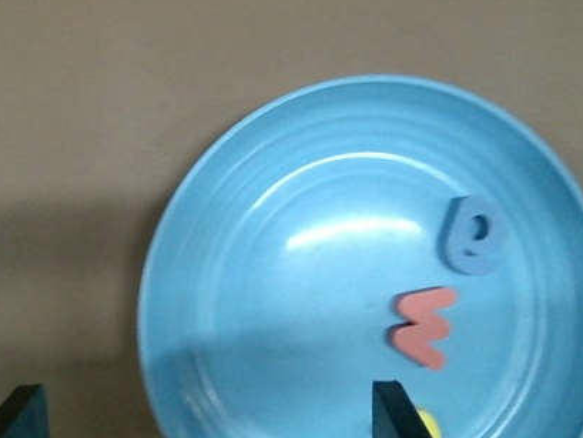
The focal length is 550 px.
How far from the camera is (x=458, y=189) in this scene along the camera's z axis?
25.4cm

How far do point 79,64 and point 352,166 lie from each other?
0.128 meters

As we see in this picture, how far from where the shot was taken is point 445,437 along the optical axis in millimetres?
254

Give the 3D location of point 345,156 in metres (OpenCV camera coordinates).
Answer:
(0.023, -0.028, 0.245)

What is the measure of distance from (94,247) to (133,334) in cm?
4.1

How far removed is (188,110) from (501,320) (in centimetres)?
16.8

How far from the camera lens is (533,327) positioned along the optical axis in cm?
25.8

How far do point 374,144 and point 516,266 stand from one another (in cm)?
8.5

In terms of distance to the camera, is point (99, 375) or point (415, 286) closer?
point (99, 375)

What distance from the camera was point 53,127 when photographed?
228 millimetres

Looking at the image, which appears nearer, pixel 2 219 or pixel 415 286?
pixel 2 219

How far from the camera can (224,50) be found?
241 mm

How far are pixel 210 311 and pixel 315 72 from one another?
116 mm

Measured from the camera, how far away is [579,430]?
0.793 ft

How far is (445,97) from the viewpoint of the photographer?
0.764 ft

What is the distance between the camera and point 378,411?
14.4 centimetres

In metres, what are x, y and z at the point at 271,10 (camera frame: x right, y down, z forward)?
(-0.009, -0.094, 0.244)

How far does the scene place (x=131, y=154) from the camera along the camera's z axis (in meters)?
0.234

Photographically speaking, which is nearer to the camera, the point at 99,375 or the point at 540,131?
the point at 99,375

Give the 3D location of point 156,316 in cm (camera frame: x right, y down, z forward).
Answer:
(-5.3, 3.8, 21.6)

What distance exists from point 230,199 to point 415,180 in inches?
3.31
